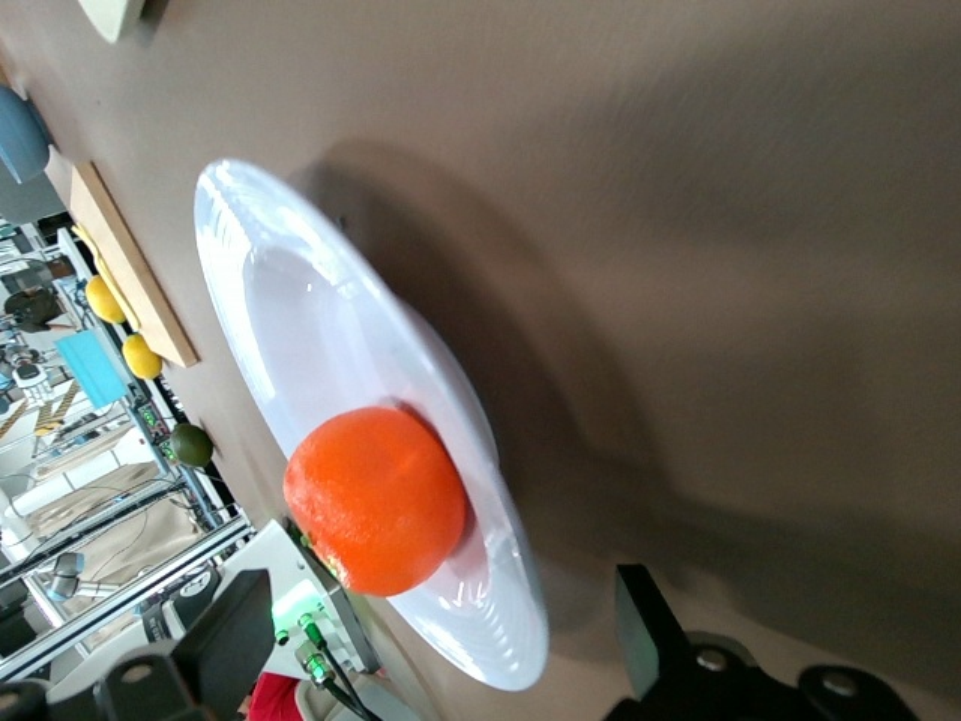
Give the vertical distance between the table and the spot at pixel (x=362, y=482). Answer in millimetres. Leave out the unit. 42
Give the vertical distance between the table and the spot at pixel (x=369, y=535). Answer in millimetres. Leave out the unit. 49
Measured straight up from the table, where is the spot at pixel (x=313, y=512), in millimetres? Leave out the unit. 58
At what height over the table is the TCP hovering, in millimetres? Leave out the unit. 46
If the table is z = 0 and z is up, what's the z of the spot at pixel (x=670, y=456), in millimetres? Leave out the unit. 0
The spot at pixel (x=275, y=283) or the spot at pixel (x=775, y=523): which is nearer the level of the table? spot at pixel (x=775, y=523)
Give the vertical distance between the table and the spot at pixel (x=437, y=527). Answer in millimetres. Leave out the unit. 28
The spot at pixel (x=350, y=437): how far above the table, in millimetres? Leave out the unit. 35
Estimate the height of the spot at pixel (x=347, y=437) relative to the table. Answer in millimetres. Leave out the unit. 36
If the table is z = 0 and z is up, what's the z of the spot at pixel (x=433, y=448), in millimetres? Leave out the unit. 15
